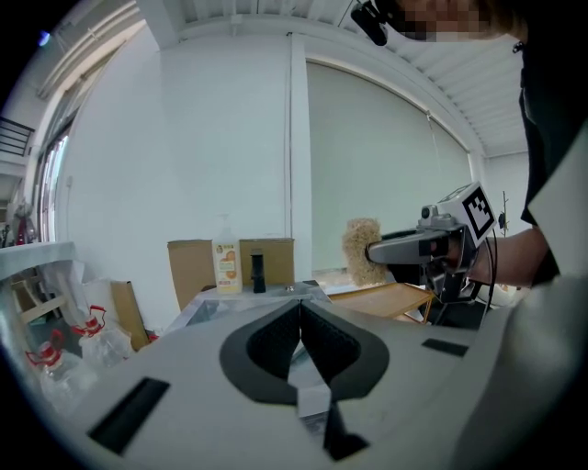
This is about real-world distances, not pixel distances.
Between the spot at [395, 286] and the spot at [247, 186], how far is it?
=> 106.6 centimetres
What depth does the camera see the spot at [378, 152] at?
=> 94.4 centimetres
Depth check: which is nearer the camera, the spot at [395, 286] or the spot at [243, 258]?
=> the spot at [243, 258]
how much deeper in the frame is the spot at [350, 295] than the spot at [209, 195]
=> 15.5 centimetres
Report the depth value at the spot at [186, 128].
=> 52.0 centimetres
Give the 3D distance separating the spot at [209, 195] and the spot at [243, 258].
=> 33.6 centimetres
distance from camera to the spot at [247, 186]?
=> 61.1 centimetres
